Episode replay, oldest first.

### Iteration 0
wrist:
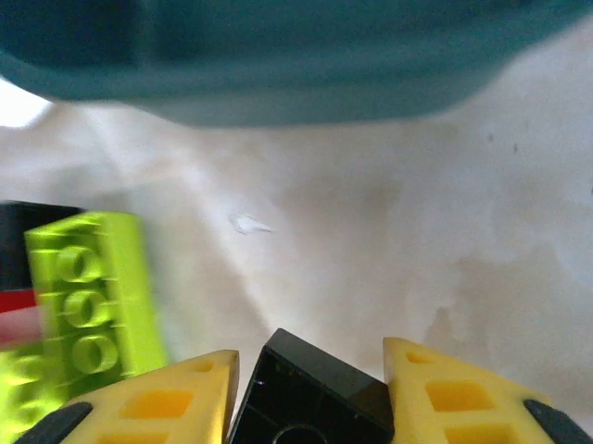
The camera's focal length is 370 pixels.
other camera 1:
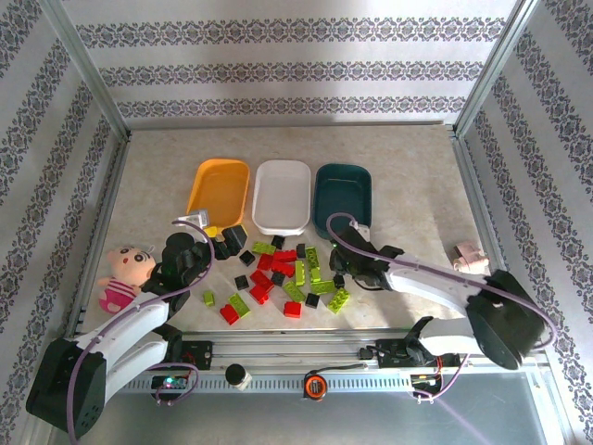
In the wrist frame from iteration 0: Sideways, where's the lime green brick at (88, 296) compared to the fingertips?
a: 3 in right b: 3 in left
b: 3 in left

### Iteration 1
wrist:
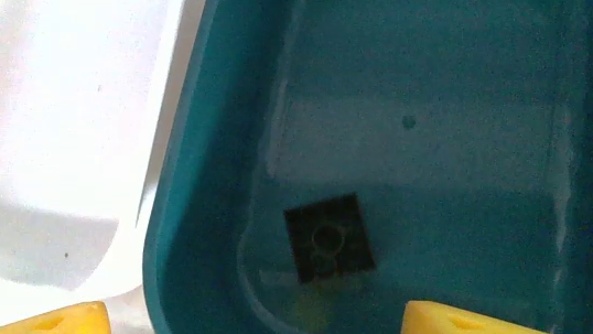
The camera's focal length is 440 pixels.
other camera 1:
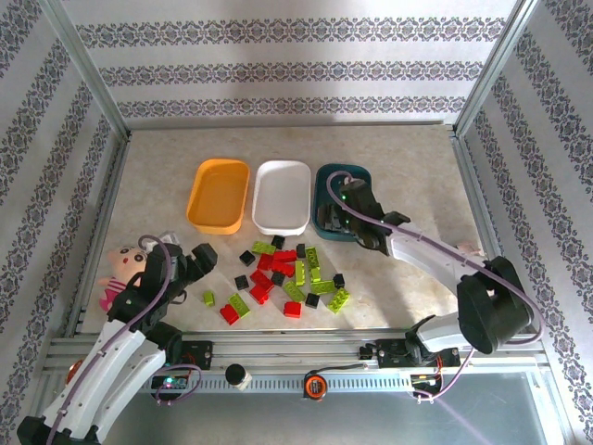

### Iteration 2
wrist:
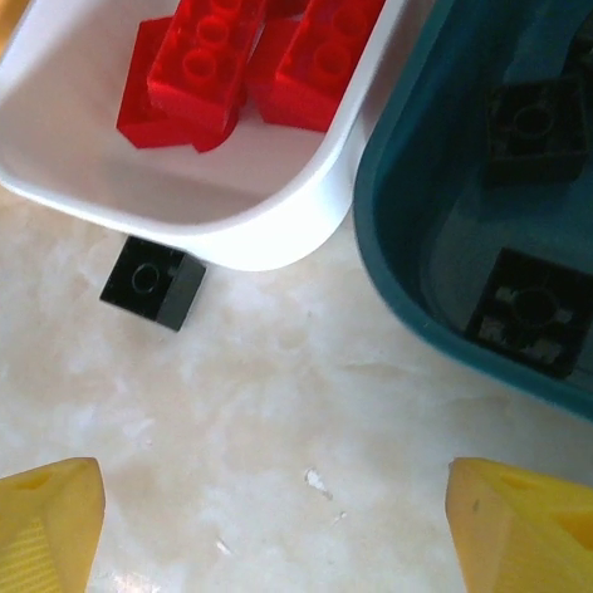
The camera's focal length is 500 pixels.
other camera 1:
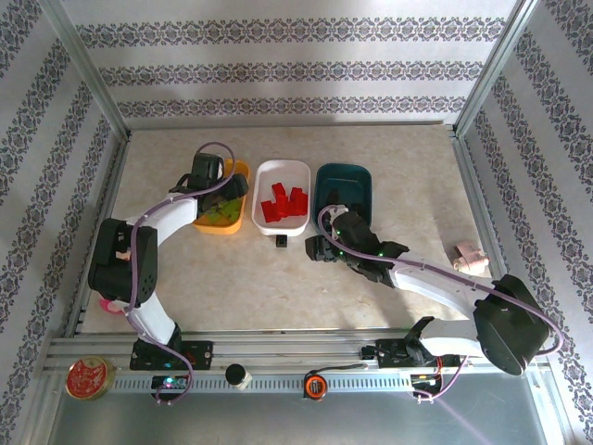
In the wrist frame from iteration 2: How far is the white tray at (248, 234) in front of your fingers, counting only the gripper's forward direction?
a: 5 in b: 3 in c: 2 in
b: 3 in
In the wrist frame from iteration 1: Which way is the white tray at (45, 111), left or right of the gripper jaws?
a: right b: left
b: left
